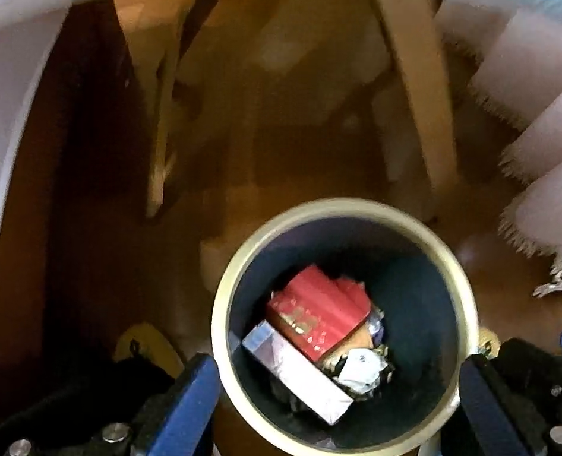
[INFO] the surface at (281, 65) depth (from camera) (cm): 71.2
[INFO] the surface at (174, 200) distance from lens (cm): 59.4
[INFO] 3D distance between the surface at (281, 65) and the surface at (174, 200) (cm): 35.7
